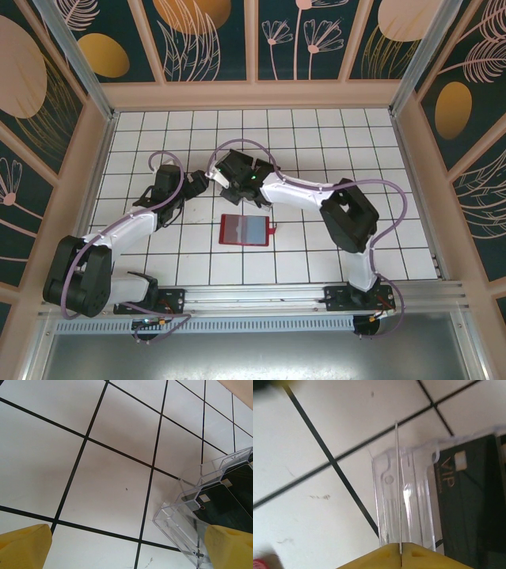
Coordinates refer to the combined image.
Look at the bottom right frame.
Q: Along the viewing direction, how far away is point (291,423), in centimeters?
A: roughly 16.9 cm
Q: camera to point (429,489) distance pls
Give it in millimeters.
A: roughly 184 mm
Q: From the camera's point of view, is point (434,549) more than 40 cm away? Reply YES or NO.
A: NO
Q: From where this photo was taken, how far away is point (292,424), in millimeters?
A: roughly 169 mm
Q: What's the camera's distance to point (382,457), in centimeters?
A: roughly 17.9 cm
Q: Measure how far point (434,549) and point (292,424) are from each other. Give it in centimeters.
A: roughly 14.7 cm
